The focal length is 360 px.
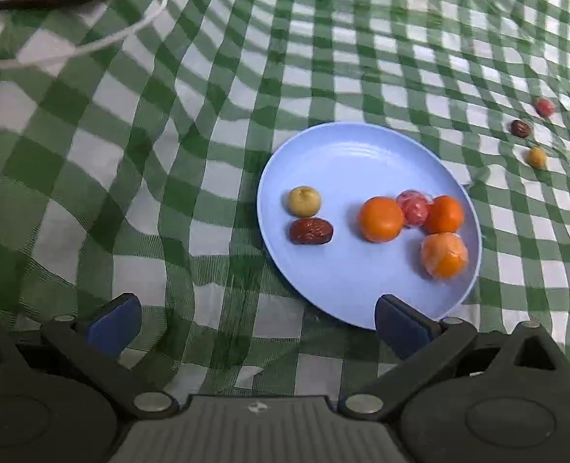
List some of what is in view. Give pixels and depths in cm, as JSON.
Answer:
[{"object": "red date", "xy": [311, 230], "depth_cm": 27.3}, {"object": "yellow fruit", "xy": [304, 200], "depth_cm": 28.3}, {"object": "red wrapped fruit", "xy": [414, 208], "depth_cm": 28.8}, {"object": "wrapped orange", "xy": [444, 254], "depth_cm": 26.4}, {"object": "light blue plate", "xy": [349, 143], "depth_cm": 33.3}]

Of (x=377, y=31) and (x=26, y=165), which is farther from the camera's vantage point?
(x=377, y=31)

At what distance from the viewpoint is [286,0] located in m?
0.474

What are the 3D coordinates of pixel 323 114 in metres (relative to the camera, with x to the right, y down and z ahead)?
(0.041, -0.123, 0.365)

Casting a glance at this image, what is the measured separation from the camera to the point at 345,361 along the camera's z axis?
0.809 ft

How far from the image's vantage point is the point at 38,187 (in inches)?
5.49

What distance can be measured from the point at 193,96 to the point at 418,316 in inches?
10.38

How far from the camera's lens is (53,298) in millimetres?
136

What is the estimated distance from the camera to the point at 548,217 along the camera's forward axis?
34.0cm

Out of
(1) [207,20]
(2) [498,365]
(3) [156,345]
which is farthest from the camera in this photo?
(1) [207,20]

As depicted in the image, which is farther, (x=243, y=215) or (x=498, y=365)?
(x=243, y=215)

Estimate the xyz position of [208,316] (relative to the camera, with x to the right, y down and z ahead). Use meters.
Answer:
(-0.051, 0.057, 0.233)

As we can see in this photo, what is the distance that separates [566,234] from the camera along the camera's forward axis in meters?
0.328

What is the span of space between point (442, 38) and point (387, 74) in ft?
0.565

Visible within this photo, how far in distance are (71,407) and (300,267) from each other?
0.226 metres

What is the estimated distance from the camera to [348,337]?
0.255m

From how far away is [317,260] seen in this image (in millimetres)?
278

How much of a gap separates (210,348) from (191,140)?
170 mm
